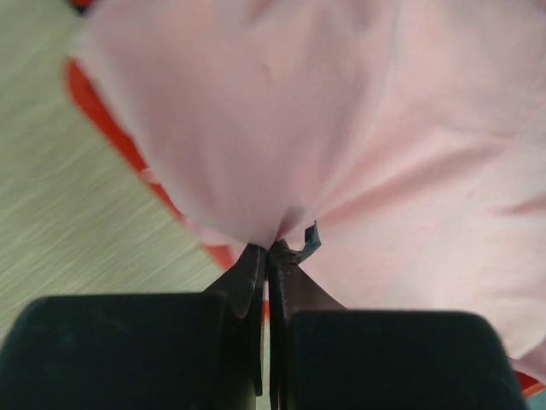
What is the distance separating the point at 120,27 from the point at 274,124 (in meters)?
0.106

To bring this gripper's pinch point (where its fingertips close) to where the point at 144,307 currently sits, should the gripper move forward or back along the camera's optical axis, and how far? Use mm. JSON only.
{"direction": "back", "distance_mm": 115}

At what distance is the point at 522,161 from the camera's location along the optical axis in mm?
241

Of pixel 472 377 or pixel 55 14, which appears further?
pixel 55 14

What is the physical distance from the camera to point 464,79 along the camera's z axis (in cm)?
22.8

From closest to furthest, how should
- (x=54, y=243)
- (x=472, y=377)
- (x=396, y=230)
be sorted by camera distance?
(x=472, y=377) < (x=396, y=230) < (x=54, y=243)

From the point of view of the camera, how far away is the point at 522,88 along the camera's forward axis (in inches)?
9.12

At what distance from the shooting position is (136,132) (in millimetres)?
193

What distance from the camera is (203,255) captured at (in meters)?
0.319

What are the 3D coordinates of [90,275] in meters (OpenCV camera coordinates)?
(-0.177, 0.068, 0.319)

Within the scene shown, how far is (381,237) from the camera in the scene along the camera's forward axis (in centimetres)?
24.1

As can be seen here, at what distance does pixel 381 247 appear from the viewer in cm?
24.5

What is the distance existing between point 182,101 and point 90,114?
5.5 cm

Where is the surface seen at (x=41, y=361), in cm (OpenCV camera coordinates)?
(-2.1, 1.4, 3.0)

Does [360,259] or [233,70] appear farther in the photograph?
[360,259]

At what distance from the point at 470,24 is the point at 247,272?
232 mm

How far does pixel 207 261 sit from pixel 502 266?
0.823 ft

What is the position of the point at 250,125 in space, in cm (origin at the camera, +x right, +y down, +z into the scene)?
(-1.5, -4.8, 20.4)

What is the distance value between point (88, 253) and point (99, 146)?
104 millimetres

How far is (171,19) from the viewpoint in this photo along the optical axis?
0.667 feet

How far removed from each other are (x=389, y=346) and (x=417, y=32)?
0.240 metres

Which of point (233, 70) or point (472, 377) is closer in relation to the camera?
point (472, 377)

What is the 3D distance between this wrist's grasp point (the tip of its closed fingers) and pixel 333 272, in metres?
0.111

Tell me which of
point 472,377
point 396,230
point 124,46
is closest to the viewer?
point 472,377

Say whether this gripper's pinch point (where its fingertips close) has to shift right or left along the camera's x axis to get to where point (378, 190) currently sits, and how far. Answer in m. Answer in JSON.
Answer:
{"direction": "right", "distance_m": 0.073}

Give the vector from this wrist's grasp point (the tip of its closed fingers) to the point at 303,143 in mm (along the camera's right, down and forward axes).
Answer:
(20, -55, 53)

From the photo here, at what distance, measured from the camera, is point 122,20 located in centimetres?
19.5
